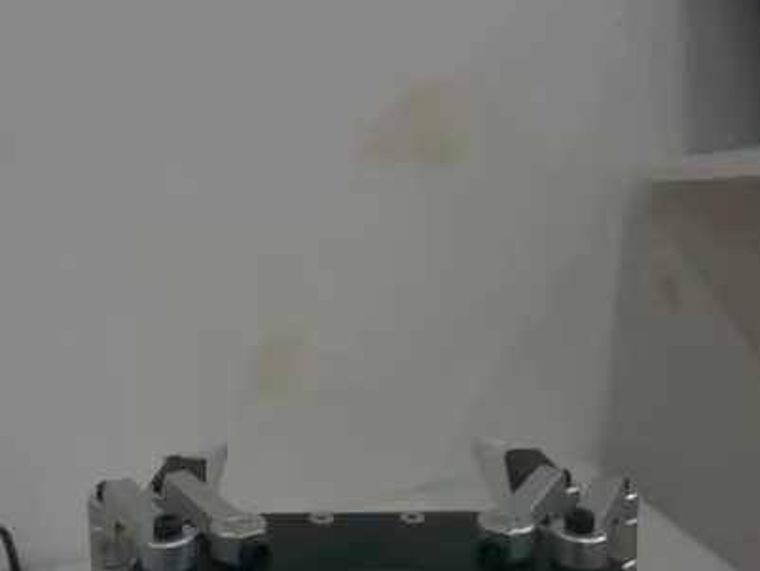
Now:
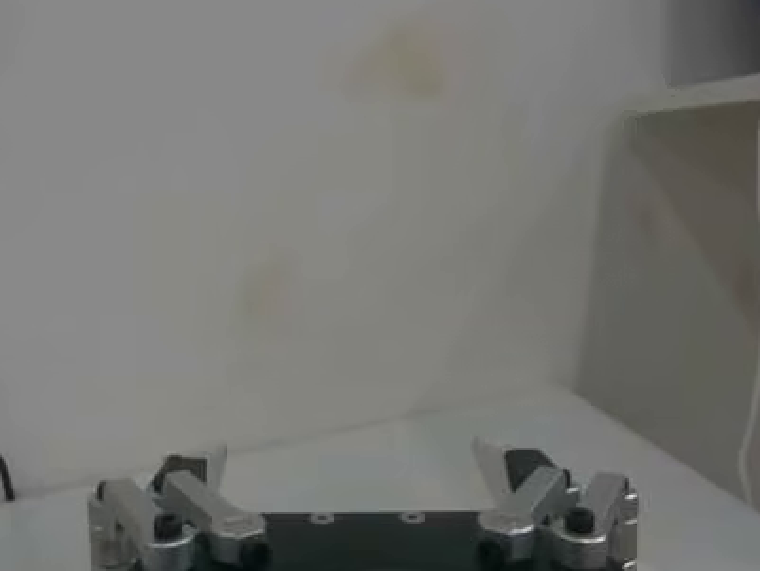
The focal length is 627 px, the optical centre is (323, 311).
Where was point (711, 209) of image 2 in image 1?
[736, 276]
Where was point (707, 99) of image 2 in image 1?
[728, 171]
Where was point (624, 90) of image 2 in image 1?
[642, 158]
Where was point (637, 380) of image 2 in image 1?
[665, 452]
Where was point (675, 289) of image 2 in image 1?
[702, 357]
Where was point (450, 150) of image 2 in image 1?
[465, 220]
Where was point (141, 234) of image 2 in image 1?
[154, 305]
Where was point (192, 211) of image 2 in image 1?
[205, 282]
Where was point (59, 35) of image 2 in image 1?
[78, 113]
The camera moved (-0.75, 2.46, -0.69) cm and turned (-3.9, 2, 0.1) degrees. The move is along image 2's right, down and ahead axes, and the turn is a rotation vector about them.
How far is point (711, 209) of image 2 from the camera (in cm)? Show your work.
Match in image 1: (736, 276)
Lens distortion: small
Corrected for the turn = (736, 276) rotated by (3.9, -2, -0.1) degrees = (708, 234)
Shift in y = 234 - 209 = 25 px
Pixels from centre = 234 - 311 = -77 px
Depth = (focal length * move down - pixels from centre * move ahead) / shift = (627 * 2.46 - (-77) * (-0.69)) / 25 = (1542.42 - 53.13) / 25 = 1489.29 / 25 = 59.6 cm
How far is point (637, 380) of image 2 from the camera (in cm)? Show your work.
Match in image 1: (665, 452)
Lens distortion: small
Corrected for the turn = (665, 452) rotated by (3.9, -2, -0.1) degrees = (633, 405)
Shift in y = 405 - 380 = 25 px
Pixels from centre = 405 - 311 = 94 px
Depth = (focal length * move down - pixels from centre * move ahead) / shift = (627 * 2.46 - 94 * (-0.69)) / 25 = (1542.42 - (-64.86)) / 25 = 1607.28 / 25 = 64.3 cm
